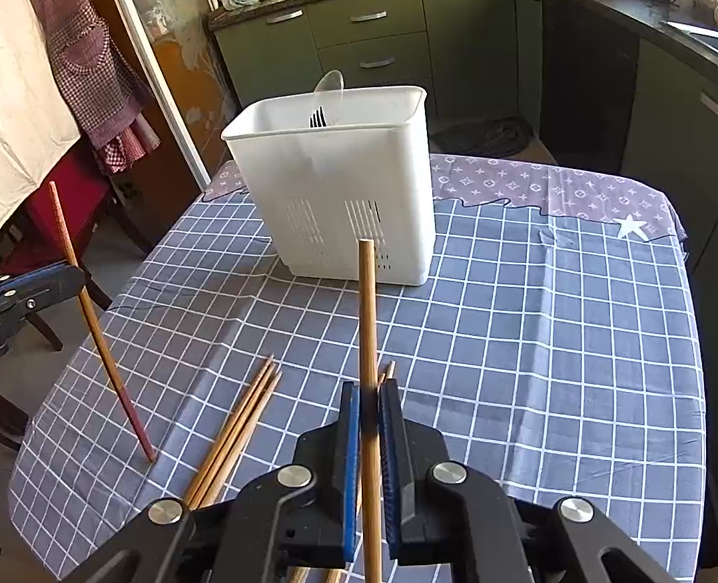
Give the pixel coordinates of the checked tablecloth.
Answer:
(533, 365)

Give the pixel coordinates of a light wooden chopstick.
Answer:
(367, 318)

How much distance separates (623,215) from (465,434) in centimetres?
28.2

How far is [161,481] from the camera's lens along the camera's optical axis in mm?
270

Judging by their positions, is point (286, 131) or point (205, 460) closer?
point (286, 131)

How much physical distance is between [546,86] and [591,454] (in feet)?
4.982

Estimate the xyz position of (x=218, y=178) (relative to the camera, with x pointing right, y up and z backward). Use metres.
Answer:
(-0.201, 0.162, -0.550)

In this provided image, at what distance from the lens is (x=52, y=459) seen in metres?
0.295

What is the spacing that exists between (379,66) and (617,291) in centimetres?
159.2

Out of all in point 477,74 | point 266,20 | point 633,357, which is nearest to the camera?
point 633,357

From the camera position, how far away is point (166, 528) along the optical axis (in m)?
0.060

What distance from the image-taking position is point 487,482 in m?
0.074

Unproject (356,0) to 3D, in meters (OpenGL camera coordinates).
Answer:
(-0.014, 1.150, -1.329)

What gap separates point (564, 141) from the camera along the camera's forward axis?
1306 millimetres

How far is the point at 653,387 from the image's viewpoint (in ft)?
0.790

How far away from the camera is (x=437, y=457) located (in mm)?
86

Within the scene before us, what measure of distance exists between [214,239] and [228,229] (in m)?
0.021

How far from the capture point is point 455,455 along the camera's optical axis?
0.249m

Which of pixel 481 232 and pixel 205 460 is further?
pixel 481 232
